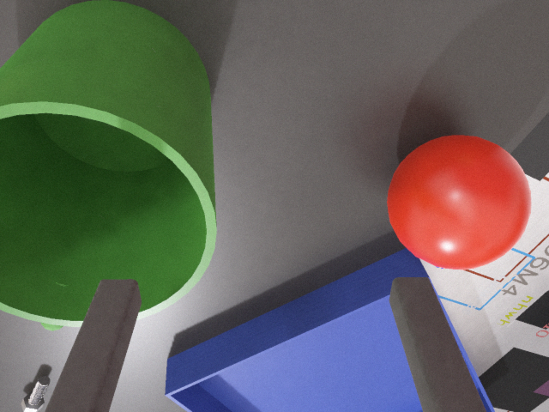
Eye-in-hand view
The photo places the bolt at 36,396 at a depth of thirty-two centimetres.
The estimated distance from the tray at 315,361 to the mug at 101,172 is twenty-one centimetres.
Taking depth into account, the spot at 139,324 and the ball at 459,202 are twenty-one centimetres apart.
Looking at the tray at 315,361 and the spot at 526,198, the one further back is the tray at 315,361.
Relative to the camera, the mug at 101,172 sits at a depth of twenty-three centimetres.
